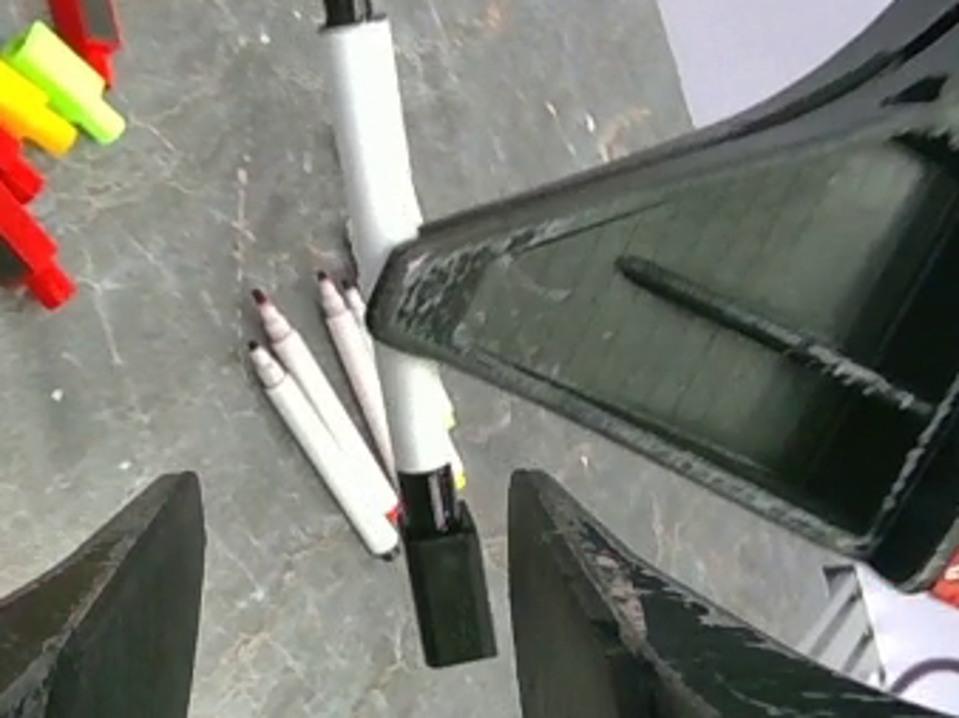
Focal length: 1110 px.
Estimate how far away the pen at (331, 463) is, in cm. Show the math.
True size ≈ 8.2 cm
Opposite edges: (252, 343), (391, 554)
Apparent size = √((391 - 252)² + (554 - 343)²) = 253 px
Depth = focal length · true size / apparent size = 1110 · 8.2 / 253 = 36.0 cm
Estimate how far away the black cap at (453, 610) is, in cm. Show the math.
True size ≈ 2.1 cm
Opposite edges: (441, 535), (462, 661)
Apparent size = √((462 - 441)² + (661 - 535)²) = 128 px
Depth = focal length · true size / apparent size = 1110 · 2.1 / 128 = 18.2 cm
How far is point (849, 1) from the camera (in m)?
0.729
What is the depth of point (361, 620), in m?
0.344
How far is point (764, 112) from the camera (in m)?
0.173
